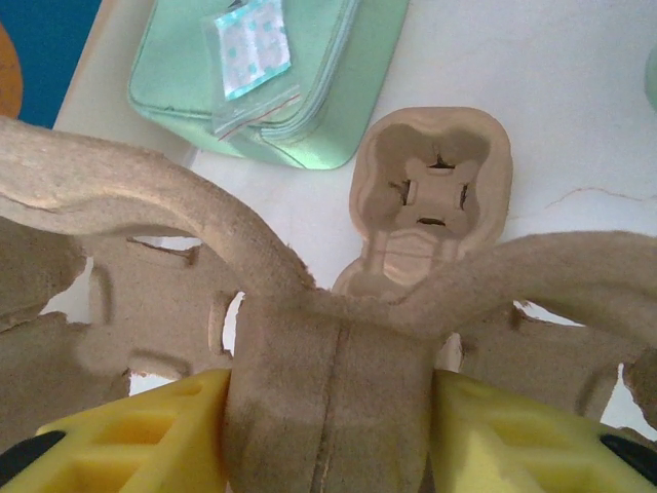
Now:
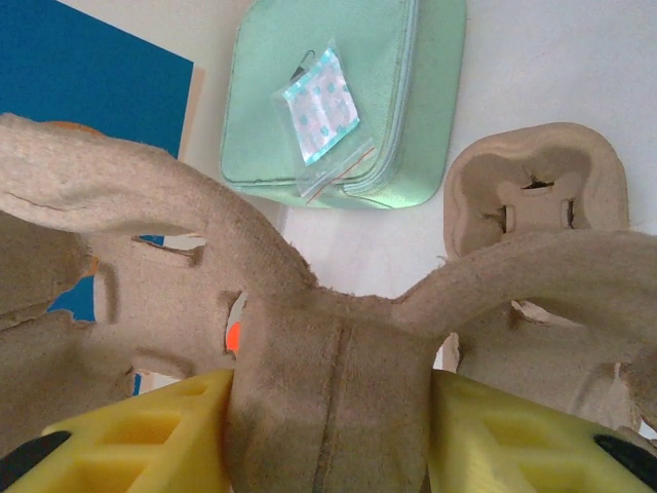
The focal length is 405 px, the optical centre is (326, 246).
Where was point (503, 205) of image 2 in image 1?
[408, 179]
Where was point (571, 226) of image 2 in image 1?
[462, 207]
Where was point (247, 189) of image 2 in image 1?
[156, 116]
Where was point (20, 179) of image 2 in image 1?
moved
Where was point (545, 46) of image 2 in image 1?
[471, 46]
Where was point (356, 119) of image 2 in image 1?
[287, 63]
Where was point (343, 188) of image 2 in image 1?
[260, 131]
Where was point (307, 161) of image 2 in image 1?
[228, 96]
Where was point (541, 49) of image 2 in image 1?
[467, 48]
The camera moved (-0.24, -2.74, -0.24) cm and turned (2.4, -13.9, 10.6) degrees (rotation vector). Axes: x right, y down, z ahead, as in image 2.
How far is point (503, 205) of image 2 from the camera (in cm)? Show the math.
In image 1: (408, 179)
Lens distortion: small
Without the rotation = (408, 179) rotated by (-2.4, 13.9, -10.6) degrees = (502, 167)
Disparity in y = 167 - 205 = -38 px
Pixels from centre = 167 - 246 = -79 px
Depth = (focal length × move down - pixels from centre × move ahead) / disparity = (405 × (-2.74) - (-79) × (-0.24)) / (-38) = (-1109.7 - 18.96) / (-38) = -1128.66 / (-38) = 29.7 cm
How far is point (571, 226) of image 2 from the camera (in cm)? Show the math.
In image 1: (462, 207)
Lens distortion: small
Without the rotation = (462, 207) rotated by (-2.4, 13.9, -10.6) degrees = (572, 183)
Disparity in y = 183 - 226 = -43 px
Pixels from centre = 183 - 246 = -63 px
Depth = (focal length × move down - pixels from centre × move ahead) / disparity = (405 × (-2.74) - (-63) × (-0.24)) / (-43) = (-1109.7 - 15.12) / (-43) = -1124.82 / (-43) = 26.2 cm
